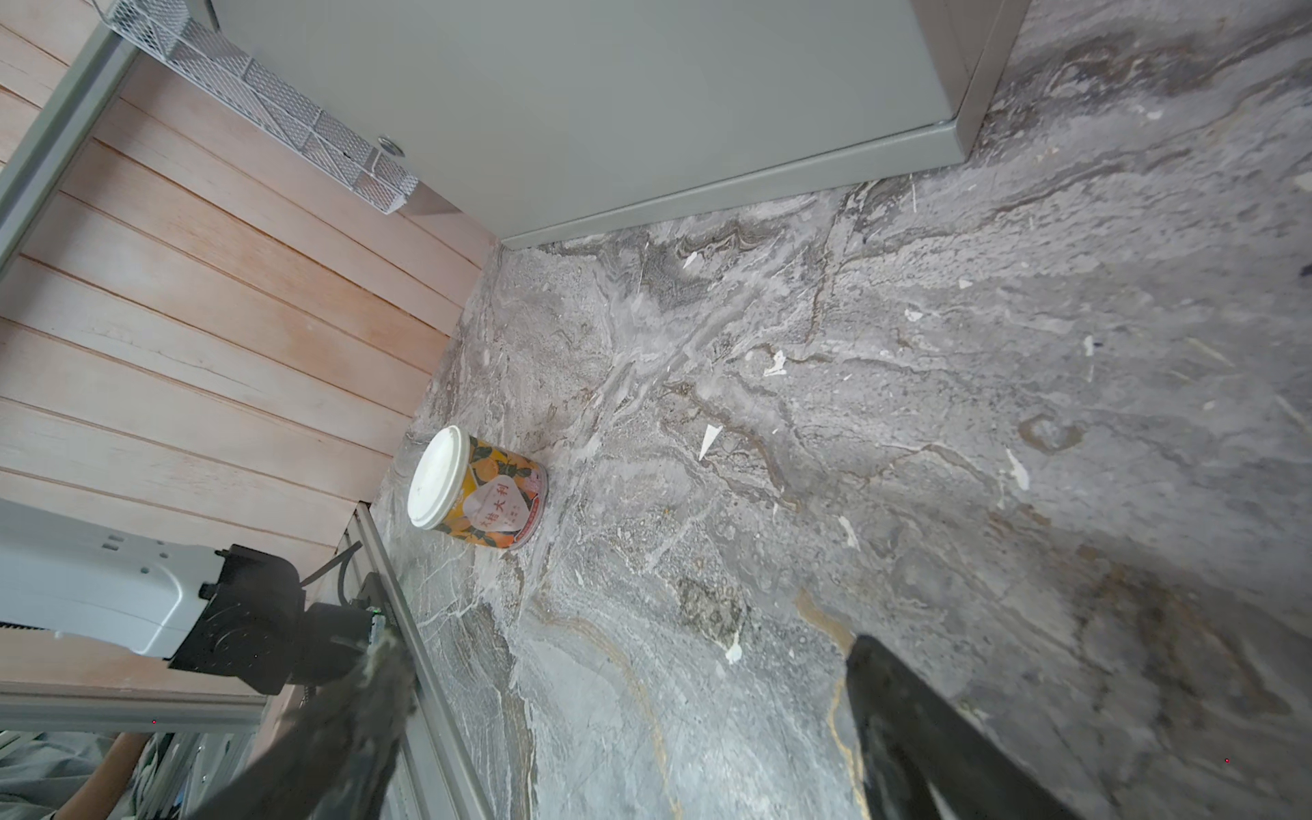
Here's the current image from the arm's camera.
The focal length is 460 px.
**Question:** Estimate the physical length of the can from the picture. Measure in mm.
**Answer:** 89

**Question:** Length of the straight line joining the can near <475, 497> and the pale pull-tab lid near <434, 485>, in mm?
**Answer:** 27

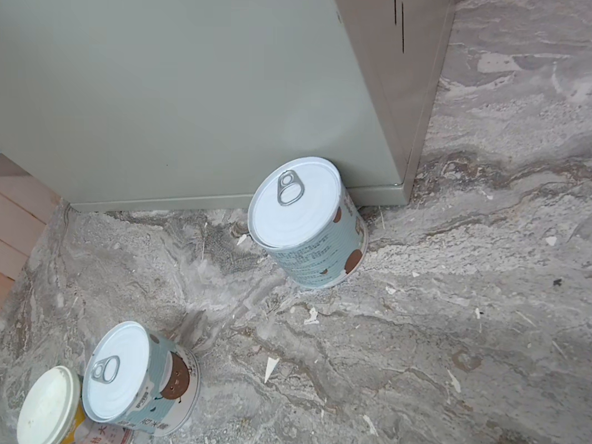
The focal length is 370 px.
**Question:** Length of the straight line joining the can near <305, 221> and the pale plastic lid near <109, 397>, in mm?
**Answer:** 192

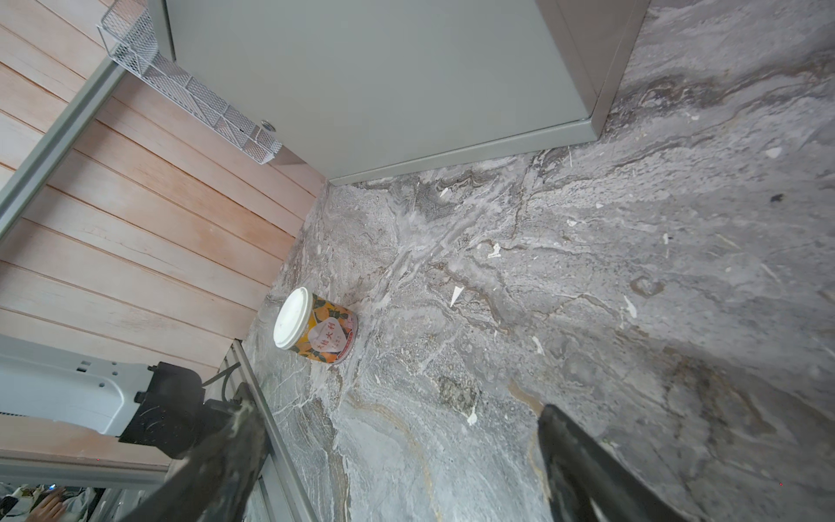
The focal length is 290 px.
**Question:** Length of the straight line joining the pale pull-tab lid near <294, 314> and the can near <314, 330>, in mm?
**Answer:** 29

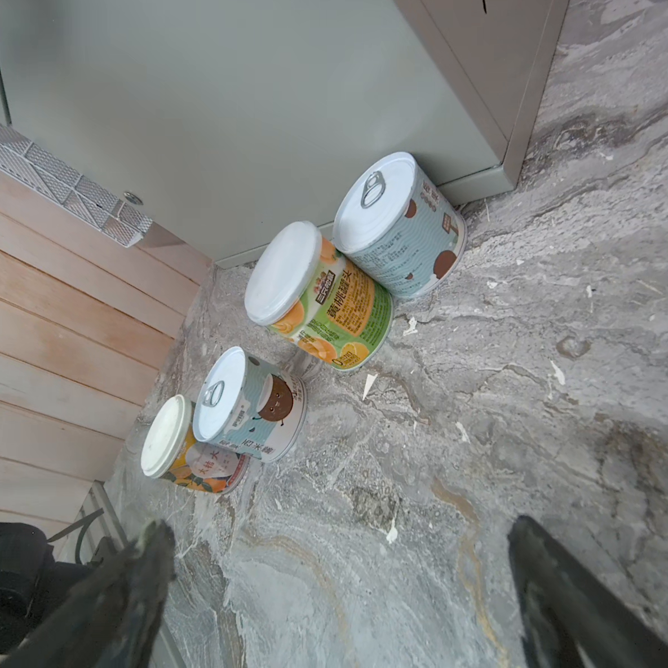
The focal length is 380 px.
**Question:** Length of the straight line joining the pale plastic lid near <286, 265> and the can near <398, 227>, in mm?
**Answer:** 79

